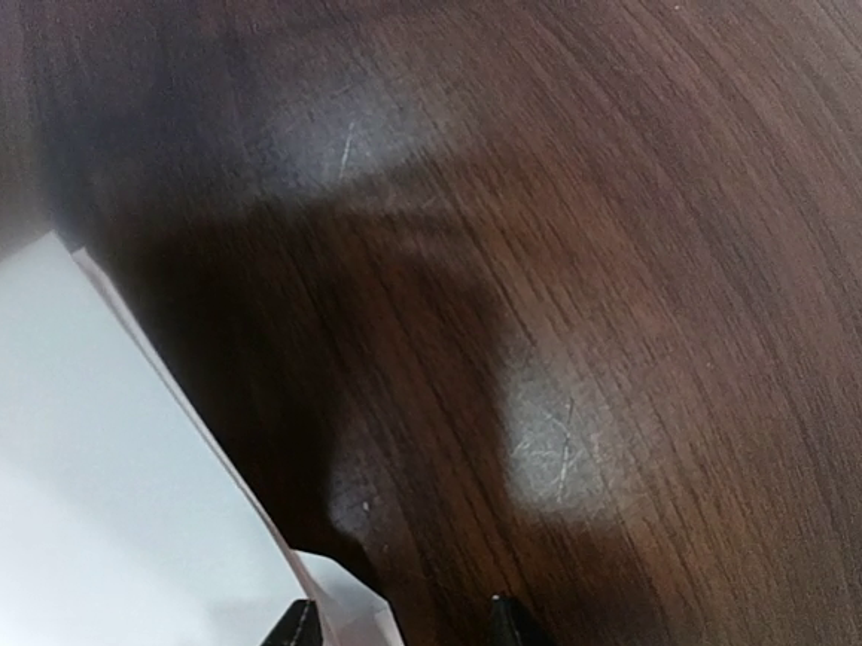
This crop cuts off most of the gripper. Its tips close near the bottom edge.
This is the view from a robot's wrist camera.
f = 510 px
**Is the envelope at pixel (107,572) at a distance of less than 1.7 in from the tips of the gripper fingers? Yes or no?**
no

